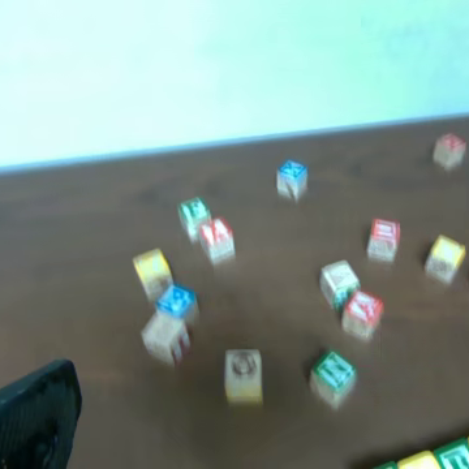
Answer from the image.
Is the pale wooden cube at x=244, y=364 narrow enough to fit between the fingers when they open to 0.02 meters?
Answer:
no
With the green cube at x=457, y=450 as the reference, is the pale wooden cube at x=244, y=364 to its left or right in the image?
Answer:
left
To get the green cube at x=457, y=450 to the pale wooden cube at x=244, y=364, which way does it have to go in the frame: down or up?
Answer:
up
